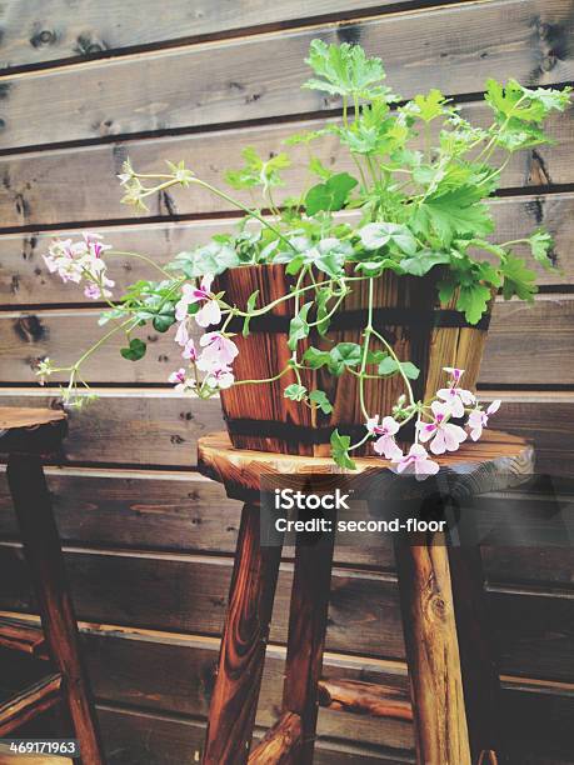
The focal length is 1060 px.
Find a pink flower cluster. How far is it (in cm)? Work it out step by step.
Position in the image: (433, 429)
Edge pixels: (385, 458), (498, 400)
Span in the image = √((498 - 385)² + (458 - 400)²) = 127 px
Real span ≈ 10.6 cm
Distance from the camera = focal length × real span / span in the image = 1060 × 10.6 / 127 = 88.5 cm
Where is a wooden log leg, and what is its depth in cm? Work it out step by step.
Position in the image: (308, 636)
Edge pixels: (298, 764), (330, 514)
Span in the image = √((330 - 298)² + (764 - 514)²) = 252 px
Real span ≈ 27.3 cm
Distance from the camera = focal length × real span / span in the image = 1060 × 27.3 / 252 = 114.8 cm
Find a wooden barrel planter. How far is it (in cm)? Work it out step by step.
Position in the image: (271, 355)
Edge pixels: (221, 393), (487, 318)
Span in the image = √((487 - 221)² + (393 - 318)²) = 276 px
Real span ≈ 24.6 cm
Distance from the camera = focal length × real span / span in the image = 1060 × 24.6 / 276 = 94.5 cm
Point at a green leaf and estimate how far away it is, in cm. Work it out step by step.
Position in the image: (345, 71)
Edge pixels: (308, 58), (389, 91)
Span in the image = √((389 - 308)² + (91 - 58)²) = 87 px
Real span ≈ 8.0 cm
Distance from the camera = focal length × real span / span in the image = 1060 × 8.0 / 87 = 97.5 cm
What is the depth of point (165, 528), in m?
1.493
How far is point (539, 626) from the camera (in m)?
1.324
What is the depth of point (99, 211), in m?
1.499
